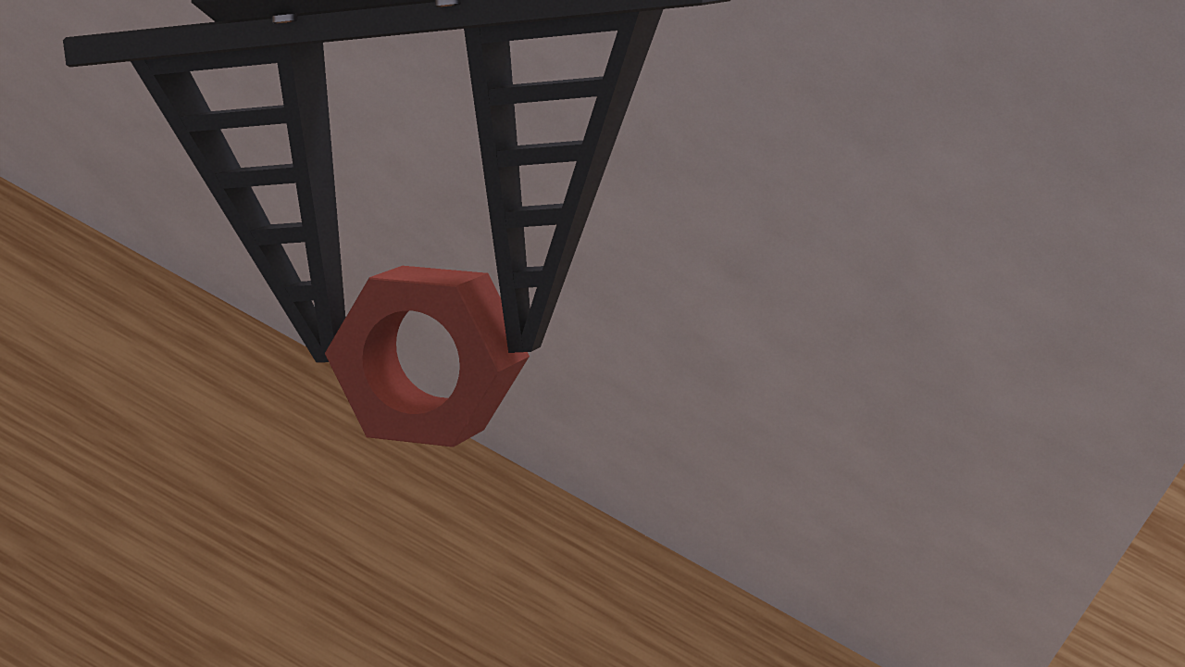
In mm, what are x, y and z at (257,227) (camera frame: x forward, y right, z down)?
(503, -67, -21)

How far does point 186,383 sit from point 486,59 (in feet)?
4.07

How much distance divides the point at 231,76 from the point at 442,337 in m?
0.24

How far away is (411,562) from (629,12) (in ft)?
3.94

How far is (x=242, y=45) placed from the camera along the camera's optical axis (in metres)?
0.49

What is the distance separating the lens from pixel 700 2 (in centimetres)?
45.6

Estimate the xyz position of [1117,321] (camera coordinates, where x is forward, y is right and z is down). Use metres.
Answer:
(1.093, 0.229, -0.005)

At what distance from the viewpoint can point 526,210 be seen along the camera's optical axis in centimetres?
48.0

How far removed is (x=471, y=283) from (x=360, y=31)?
0.05m

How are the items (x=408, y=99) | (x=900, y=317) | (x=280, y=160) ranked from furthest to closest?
(x=280, y=160) > (x=408, y=99) > (x=900, y=317)

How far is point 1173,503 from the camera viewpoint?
1.67 meters

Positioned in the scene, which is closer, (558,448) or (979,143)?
(979,143)

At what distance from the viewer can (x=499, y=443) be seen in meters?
1.66

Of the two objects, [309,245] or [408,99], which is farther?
[408,99]

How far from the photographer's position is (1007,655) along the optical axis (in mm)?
1488

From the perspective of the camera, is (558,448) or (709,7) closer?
(709,7)

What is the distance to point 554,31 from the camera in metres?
0.47

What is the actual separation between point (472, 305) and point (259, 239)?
0.05 m

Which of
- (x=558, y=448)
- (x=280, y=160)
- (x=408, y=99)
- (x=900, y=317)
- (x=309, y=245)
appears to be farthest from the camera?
(x=558, y=448)

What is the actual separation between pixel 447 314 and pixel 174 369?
1235 mm

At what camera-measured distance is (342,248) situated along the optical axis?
4.969 ft

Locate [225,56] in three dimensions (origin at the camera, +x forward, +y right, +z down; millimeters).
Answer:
(492, -72, -54)

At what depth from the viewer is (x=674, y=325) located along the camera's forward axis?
134.8 cm
